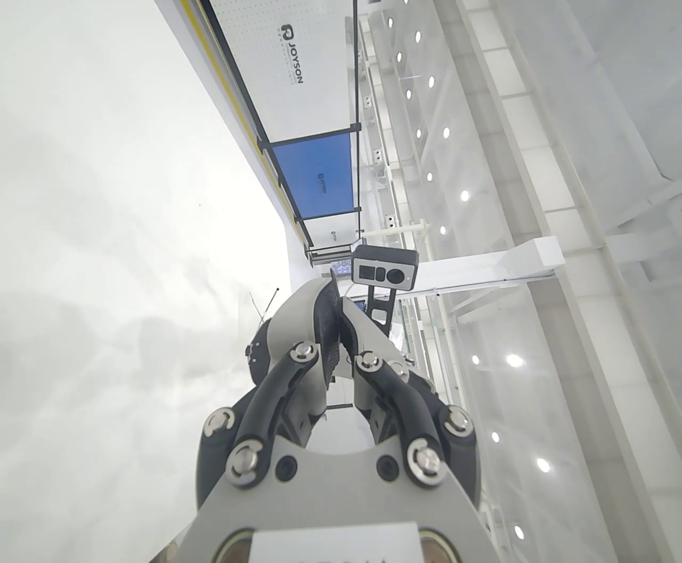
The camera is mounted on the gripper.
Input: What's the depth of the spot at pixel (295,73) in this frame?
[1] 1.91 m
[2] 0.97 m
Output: [1] 1.91 m
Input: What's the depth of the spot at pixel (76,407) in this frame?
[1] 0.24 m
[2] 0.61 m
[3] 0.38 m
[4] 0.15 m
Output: [4] 0.15 m
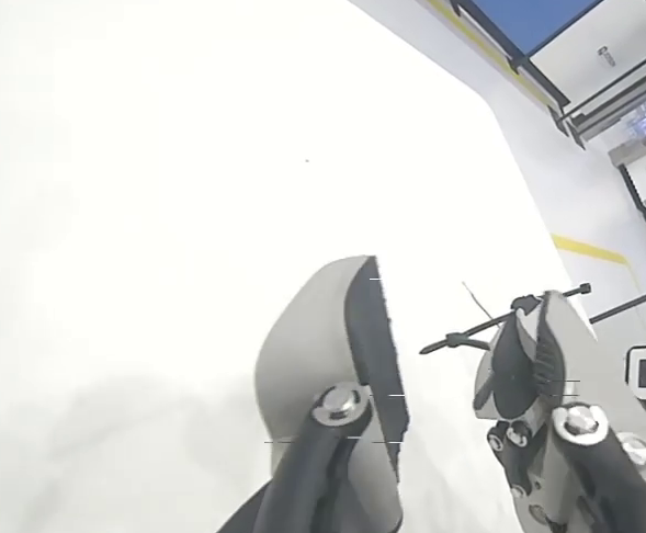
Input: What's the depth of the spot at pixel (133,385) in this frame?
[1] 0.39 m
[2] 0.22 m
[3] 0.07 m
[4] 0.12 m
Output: [2] 0.22 m
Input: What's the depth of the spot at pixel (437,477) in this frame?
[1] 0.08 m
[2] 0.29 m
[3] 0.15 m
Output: [2] 0.29 m
